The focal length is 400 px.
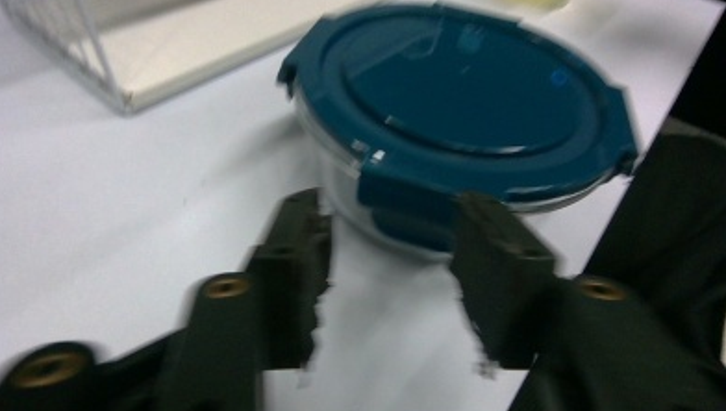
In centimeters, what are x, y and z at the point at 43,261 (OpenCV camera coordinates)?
(-14.3, 2.5, 17.5)

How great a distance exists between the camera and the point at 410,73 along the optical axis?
182mm

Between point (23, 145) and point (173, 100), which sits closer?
point (23, 145)

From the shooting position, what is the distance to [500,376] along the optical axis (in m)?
0.164

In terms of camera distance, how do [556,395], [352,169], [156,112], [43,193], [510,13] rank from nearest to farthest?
[556,395] < [352,169] < [43,193] < [156,112] < [510,13]

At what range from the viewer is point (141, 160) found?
22.1cm

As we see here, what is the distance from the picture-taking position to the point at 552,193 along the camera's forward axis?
5.76 inches

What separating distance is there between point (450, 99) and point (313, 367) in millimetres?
124

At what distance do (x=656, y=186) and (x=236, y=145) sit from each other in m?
0.317

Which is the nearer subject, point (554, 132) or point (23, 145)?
point (554, 132)

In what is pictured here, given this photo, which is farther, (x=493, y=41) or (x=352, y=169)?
(x=493, y=41)

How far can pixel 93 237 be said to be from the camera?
0.608 ft

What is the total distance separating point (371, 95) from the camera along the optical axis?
0.549 feet

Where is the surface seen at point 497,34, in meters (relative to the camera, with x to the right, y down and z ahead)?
(0.071, -0.091, 0.215)

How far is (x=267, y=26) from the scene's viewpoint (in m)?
0.308

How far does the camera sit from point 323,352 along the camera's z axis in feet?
0.532

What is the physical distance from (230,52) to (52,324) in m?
0.199

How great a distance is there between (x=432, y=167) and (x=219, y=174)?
12.9cm

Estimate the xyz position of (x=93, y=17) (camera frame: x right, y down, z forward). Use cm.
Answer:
(-19.7, -13.8, 28.8)

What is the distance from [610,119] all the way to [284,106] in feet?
0.609

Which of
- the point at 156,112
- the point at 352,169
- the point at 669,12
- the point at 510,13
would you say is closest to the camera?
the point at 352,169

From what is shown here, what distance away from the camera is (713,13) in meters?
0.451

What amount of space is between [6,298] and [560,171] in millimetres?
228
